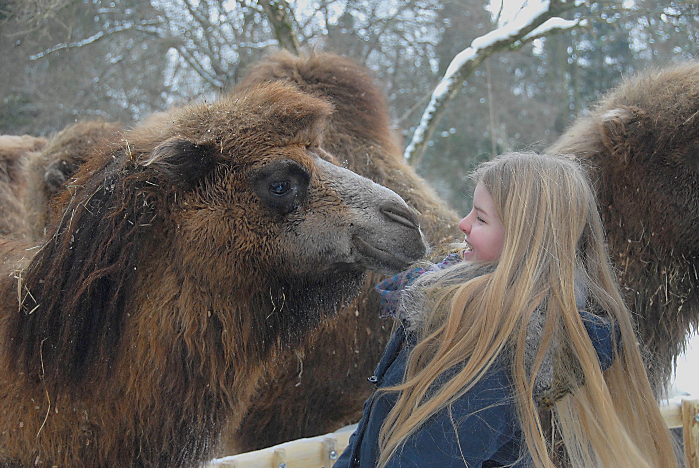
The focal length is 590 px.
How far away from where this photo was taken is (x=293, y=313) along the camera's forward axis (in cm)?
245

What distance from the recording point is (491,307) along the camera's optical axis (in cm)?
185

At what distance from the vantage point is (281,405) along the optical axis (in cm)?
327

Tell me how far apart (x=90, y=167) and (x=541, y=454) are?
2.05m

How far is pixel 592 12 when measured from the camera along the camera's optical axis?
23.1ft

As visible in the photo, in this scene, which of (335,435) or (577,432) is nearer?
(577,432)

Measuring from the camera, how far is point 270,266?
7.59 ft

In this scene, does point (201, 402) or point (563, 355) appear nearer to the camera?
point (563, 355)

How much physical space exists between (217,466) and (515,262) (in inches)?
69.2

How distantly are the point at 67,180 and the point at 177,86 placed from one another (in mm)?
9490

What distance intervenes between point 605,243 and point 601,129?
3.58ft

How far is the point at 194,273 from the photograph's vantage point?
223 centimetres

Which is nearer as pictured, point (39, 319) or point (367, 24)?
point (39, 319)

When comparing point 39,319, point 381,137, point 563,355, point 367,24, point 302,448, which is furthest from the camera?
point 367,24

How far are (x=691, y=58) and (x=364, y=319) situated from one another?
242 centimetres

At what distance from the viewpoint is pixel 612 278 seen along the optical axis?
2.12m

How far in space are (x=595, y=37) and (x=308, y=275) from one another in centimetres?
1675

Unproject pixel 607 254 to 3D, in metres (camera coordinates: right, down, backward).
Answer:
(0.96, 0.08, -2.16)

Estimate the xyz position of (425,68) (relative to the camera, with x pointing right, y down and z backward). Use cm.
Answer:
(174, -377, -1333)

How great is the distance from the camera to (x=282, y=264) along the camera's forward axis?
2.33 meters

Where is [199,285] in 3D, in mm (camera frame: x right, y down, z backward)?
(-574, 196, -2236)

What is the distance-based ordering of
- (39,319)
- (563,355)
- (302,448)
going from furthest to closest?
(302,448) > (39,319) > (563,355)

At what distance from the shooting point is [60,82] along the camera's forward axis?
11094 millimetres
